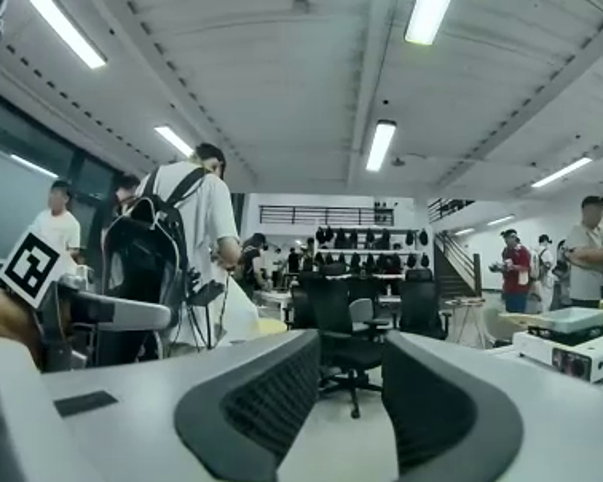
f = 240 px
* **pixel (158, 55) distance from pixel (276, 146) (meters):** 2.0
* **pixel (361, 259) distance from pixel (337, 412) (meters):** 2.6
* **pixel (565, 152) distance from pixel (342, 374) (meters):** 4.6
